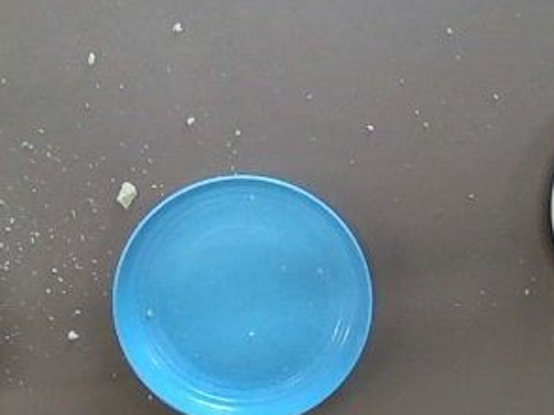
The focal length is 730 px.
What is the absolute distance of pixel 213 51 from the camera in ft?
1.807

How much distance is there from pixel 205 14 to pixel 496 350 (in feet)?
1.140

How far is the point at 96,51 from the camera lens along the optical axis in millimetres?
547

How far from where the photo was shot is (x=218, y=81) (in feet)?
1.816

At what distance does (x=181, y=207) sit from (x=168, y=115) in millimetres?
71

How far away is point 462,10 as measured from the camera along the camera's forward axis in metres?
0.555

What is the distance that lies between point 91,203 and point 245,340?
6.35 inches

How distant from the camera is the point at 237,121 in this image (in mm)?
557

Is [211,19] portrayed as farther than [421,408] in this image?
No

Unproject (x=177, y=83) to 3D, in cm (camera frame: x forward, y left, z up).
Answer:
(55.2, 7.5, 9.3)

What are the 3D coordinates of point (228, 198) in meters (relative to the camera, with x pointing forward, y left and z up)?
(0.551, 0.037, 0.007)

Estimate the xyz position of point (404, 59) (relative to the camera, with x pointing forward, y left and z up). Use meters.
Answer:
(0.557, -0.095, 0.111)

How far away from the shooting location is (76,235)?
0.562m

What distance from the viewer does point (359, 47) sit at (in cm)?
55.5

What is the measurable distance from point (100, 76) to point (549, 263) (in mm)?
377

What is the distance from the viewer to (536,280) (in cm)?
58.0

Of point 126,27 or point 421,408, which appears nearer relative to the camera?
point 126,27

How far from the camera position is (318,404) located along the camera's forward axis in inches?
23.02

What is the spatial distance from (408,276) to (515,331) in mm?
98

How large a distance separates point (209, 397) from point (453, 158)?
266 millimetres
